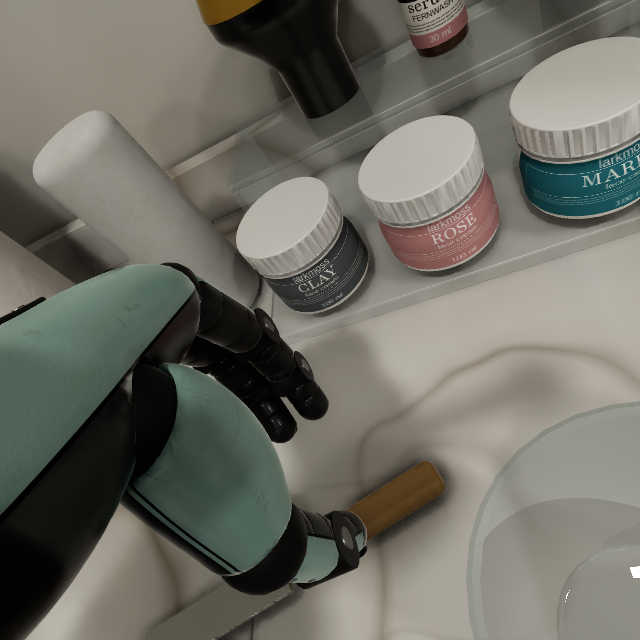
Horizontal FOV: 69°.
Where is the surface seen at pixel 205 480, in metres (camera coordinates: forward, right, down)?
(0.087, -0.021, 0.030)

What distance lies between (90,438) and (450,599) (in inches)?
7.40

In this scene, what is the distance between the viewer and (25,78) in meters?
0.38

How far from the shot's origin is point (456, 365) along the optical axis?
0.843 ft

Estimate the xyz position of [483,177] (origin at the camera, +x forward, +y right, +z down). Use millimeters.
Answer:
(257, 90, -79)

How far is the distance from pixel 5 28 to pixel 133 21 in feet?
0.32

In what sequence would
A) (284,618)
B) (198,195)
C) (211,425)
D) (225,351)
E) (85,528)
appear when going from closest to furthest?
(85,528)
(211,425)
(225,351)
(284,618)
(198,195)

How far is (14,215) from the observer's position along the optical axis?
490 millimetres

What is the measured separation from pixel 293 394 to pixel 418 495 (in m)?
0.08

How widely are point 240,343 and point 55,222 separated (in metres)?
0.43

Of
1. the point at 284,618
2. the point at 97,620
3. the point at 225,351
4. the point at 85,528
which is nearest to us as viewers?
the point at 85,528

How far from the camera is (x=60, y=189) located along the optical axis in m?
0.26

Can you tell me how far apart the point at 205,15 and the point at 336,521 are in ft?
0.91

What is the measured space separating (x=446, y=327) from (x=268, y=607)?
17.4 centimetres

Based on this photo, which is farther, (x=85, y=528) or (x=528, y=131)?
(x=528, y=131)

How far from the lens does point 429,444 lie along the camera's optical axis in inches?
9.44

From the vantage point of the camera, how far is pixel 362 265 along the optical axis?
0.30 m

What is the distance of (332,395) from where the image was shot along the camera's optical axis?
28.6 cm

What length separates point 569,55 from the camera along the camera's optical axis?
239 millimetres

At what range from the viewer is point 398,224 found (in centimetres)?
25.9

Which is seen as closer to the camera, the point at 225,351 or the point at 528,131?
the point at 225,351

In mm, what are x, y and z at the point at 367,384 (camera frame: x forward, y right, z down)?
(278, 28, 38)

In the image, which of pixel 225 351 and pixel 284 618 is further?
pixel 284 618
